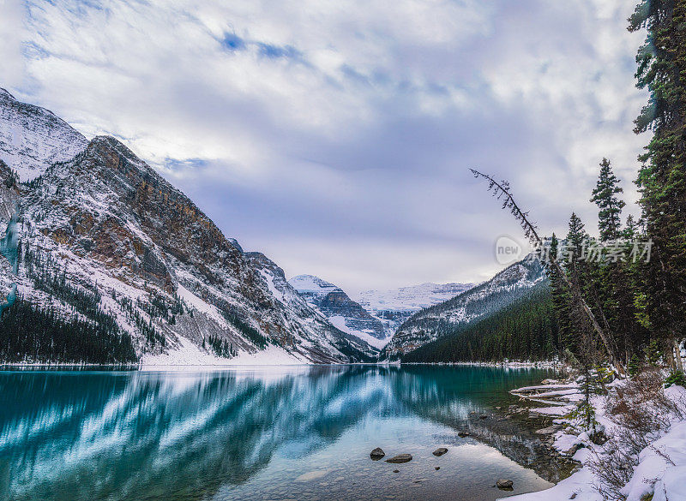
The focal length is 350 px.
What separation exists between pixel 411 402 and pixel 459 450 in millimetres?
25018

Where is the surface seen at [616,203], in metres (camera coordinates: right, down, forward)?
(23.93, -4.13, 30.95)

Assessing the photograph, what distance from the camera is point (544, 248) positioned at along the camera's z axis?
1777cm

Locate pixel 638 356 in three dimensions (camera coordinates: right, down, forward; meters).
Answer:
(26.19, 9.43, 31.33)

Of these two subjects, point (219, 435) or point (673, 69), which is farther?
point (219, 435)

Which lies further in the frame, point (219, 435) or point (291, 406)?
point (291, 406)

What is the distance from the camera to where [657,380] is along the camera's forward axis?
14.7 metres

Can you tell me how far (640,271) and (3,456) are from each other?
3701 cm

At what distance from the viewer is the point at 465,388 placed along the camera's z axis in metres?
52.3

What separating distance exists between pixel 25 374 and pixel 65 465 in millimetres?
71657

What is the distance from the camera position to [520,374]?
226 feet

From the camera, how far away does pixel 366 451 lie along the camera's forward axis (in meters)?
20.8

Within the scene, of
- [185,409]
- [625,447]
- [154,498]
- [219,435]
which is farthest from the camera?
[185,409]

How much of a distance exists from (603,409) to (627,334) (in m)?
16.5

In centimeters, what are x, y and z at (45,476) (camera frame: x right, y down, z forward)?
(-1410, 1074, 1677)

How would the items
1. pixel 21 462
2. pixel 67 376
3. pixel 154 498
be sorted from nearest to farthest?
pixel 154 498
pixel 21 462
pixel 67 376

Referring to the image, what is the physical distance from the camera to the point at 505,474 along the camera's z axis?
49.3 ft

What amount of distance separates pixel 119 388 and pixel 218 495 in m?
48.2

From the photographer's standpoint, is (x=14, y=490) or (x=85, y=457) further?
(x=85, y=457)

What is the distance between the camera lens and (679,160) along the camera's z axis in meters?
17.8

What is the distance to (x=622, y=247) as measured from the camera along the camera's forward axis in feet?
92.5

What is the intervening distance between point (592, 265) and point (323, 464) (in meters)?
32.0

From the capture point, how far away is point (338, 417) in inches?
1341
